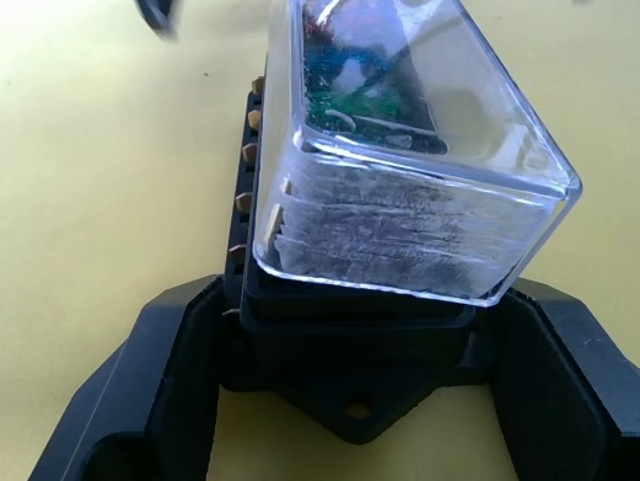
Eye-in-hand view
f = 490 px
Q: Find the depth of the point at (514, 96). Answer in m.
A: 0.074m
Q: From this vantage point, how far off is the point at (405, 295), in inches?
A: 2.8in
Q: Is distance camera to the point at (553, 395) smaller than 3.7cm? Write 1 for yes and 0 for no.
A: 0
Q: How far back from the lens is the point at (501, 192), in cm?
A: 6.9cm
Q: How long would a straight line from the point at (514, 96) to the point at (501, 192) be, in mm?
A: 16mm
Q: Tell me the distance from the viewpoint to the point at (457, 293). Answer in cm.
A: 7.3cm
